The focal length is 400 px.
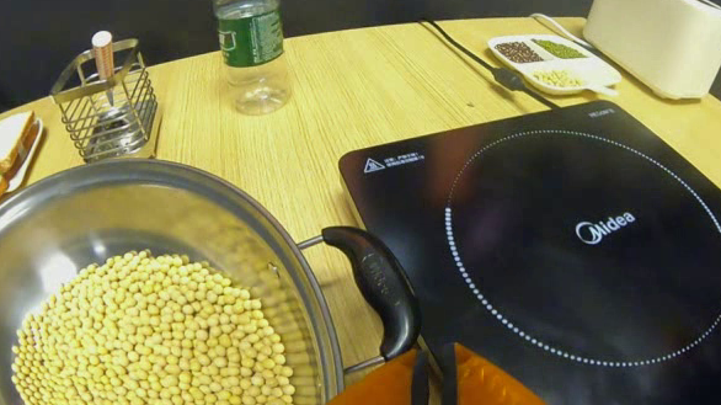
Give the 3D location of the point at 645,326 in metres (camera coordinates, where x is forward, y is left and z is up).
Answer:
(0.152, -0.138, -0.077)

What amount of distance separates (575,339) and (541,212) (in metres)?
0.09

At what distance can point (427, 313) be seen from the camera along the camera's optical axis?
0.17 meters

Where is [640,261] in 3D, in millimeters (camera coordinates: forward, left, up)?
(178, -153, -42)

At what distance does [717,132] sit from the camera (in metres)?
0.33

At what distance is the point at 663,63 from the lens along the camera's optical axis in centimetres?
34.9

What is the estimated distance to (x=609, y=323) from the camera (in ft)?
0.52

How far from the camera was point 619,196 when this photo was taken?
0.693ft

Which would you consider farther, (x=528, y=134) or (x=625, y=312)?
(x=528, y=134)

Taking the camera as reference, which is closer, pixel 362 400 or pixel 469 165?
pixel 362 400

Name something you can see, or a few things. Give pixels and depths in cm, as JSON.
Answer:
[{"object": "pot", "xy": [129, 325], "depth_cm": 19.8}, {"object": "induction cooktop", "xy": [585, 257], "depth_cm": 18.4}, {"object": "bottle", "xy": [249, 15], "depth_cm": 30.0}, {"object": "divided dish", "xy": [553, 62], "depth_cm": 39.7}, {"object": "table", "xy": [363, 85], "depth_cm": 40.1}]

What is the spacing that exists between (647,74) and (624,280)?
1.276 ft

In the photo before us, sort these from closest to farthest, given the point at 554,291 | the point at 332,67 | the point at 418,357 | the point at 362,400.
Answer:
the point at 362,400 < the point at 418,357 < the point at 554,291 < the point at 332,67

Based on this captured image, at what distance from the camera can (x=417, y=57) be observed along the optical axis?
0.45 metres

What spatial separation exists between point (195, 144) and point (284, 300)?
21.5cm

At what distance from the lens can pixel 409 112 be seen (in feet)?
1.19

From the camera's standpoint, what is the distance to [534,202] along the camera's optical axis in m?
0.21

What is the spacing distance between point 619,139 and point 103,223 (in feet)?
1.25
